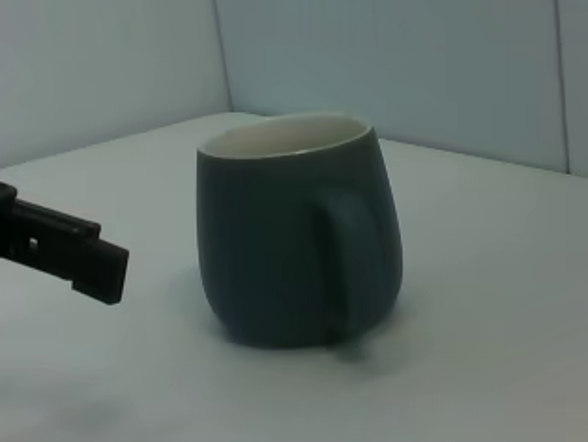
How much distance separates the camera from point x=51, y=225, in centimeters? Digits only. 42.4
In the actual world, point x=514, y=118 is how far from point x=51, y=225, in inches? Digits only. 15.2
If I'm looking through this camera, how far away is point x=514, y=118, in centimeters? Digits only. 72.5
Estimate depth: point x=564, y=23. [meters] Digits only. 0.665
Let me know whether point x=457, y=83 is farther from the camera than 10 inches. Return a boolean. true
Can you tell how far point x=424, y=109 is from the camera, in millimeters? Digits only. 793
